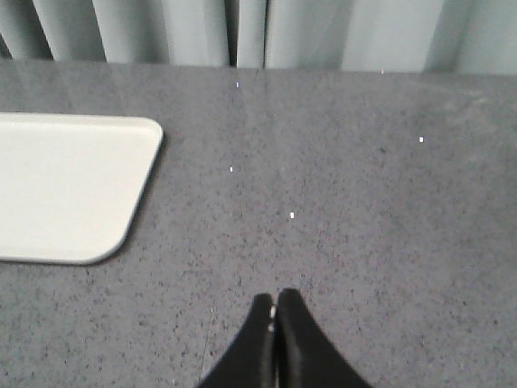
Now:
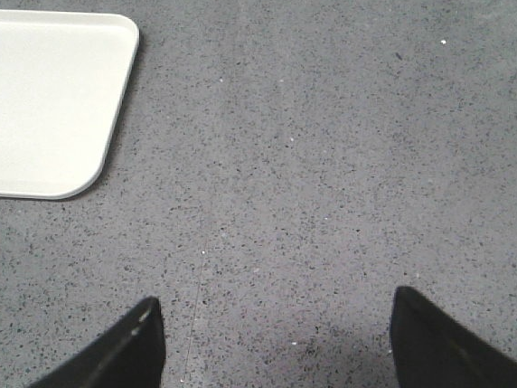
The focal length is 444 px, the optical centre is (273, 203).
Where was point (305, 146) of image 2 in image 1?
[303, 220]
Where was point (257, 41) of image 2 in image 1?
[262, 139]
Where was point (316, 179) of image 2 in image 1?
[314, 247]
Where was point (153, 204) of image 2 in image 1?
[168, 269]
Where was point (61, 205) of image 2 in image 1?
[86, 270]
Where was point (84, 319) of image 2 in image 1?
[100, 369]
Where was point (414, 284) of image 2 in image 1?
[405, 338]
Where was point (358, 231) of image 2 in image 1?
[352, 291]
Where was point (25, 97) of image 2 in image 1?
[63, 182]
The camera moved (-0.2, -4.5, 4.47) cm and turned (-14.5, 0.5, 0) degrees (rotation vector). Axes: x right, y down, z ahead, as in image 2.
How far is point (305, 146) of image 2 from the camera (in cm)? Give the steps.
In image 1: (303, 220)
Lens distortion: small
Without the rotation = (303, 220) rotated by (14.5, -0.5, 0) degrees = (300, 106)
Parallax in y = 106 - 146 = -40 px
Pixels from centre = 106 - 203 = -97 px
Depth = (focal length * move down - pixels from centre * move ahead) / parallax = (444 * (-4.5) - (-97) * 4.47) / (-40) = (-1998 - (-433.59)) / (-40) = -1564.41 / (-40) = 39.1 cm
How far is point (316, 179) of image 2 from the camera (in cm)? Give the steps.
In image 1: (314, 247)
Lens distortion: small
Without the rotation = (314, 247) rotated by (14.5, -0.5, 0) degrees = (310, 134)
Parallax in y = 134 - 179 = -45 px
Pixels from centre = 134 - 203 = -69 px
Depth = (focal length * move down - pixels from centre * move ahead) / parallax = (444 * (-4.5) - (-69) * 4.47) / (-45) = (-1998 - (-308.43)) / (-45) = -1689.57 / (-45) = 37.5 cm
